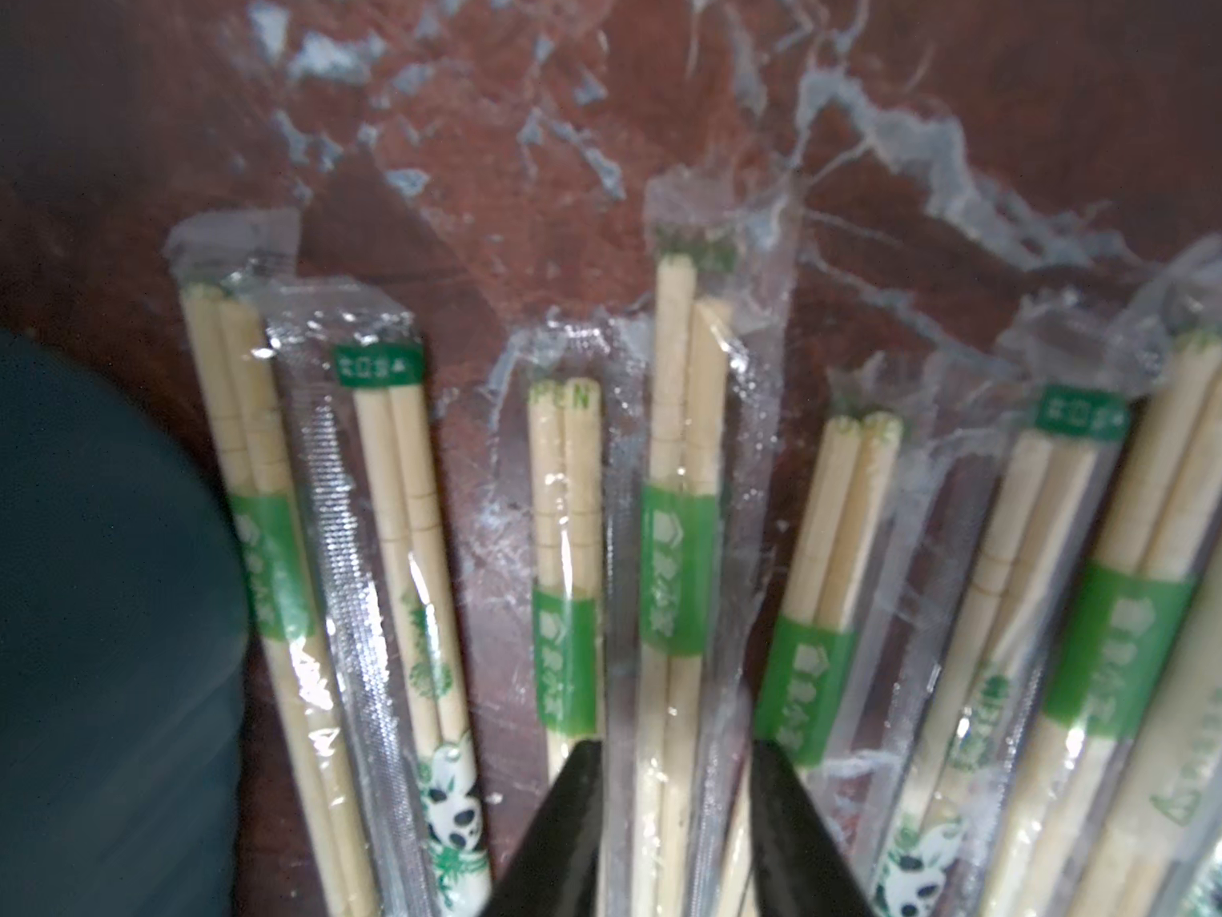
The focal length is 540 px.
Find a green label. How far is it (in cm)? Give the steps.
Position in the image: (1124, 622)
Edge pixels: (1089, 733), (1139, 579)
Size in the image = √((1139 − 1089)² + (733 − 579)²) = 162 px
Real size ≈ 2.6 cm
Distance from the camera = focal length × real size ÷ size in the image = 540 × 2.6 ÷ 162 = 8.7 cm
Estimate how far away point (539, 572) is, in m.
0.091
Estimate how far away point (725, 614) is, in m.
0.093
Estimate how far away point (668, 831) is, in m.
0.106
